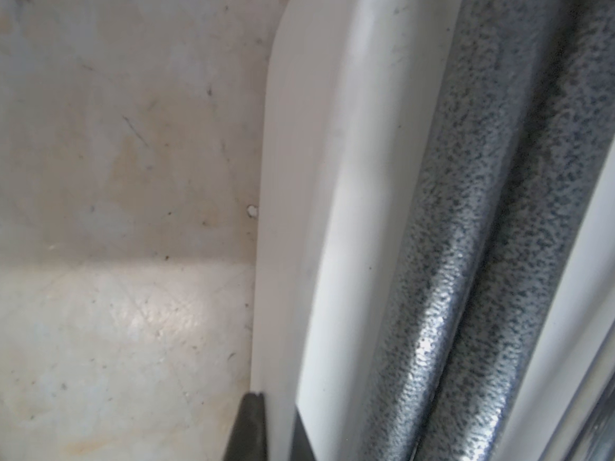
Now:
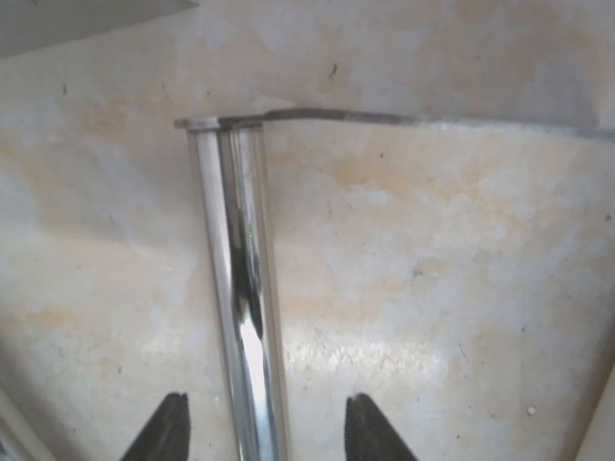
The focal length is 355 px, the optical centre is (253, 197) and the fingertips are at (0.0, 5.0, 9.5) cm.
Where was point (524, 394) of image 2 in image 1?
[236, 188]
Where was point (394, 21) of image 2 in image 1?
out of view
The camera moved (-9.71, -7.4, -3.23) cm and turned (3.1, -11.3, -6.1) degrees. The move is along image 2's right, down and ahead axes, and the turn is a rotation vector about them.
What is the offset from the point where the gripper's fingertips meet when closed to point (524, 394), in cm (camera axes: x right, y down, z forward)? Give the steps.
In image 1: (236, 188)
Lens distortion: small
Without the rotation = (236, 188) rotated by (-3.1, 11.3, 6.1) degrees = (306, 209)
Disparity in x = 306 − 524 = -218 px
Pixels from centre = 306 − 253 = 53 px
Depth = (focal length × move right − pixels from centre × move ahead) / disparity = (355 × (-9.71) − 53 × (-3.23)) / (-218) = (-3447.05 − (-171.19)) / (-218) = -3275.86 / (-218) = 15.0 cm
Right of the camera ≈ 11.5 cm
Down from the camera ≈ 7.8 cm
From the fingertips = (right, down, depth) − fingertips = (11.5, 7.8, 15.0) − (0.0, 5.0, 9.5) = (11.5, 2.8, 5.5) cm
Between the fingers? no
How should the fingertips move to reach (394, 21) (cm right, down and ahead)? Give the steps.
In image 1: out of view, so can't triangulate
Estimated depth ≈ 11.3 cm
Right of the camera ≈ 4.5 cm
Down from the camera ≈ -5.2 cm
From the fingertips = (right, down, depth) − fingertips = (4.5, -5.2, 11.3) − (0.0, 5.0, 9.5) = (4.5, -10.2, 1.8) cm
Between the fingers? no
